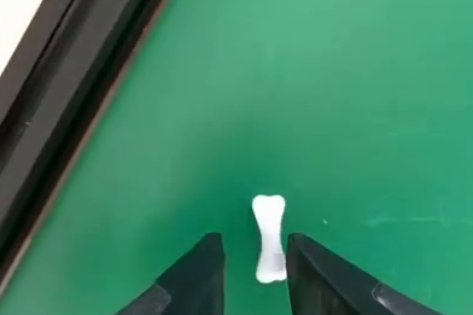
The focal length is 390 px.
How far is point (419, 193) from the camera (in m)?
0.114
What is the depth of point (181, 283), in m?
0.076
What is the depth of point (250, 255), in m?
0.116
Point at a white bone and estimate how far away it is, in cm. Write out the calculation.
Pixel: (269, 240)
Opposite edges: (268, 195), (269, 282)
Apparent span = sqrt((269 - 268)^2 + (282 - 195)^2) = 87 px
Actual span: about 2.5 cm
Depth = focal length * actual span / apparent span = 390 * 2.5 / 87 = 11.2 cm
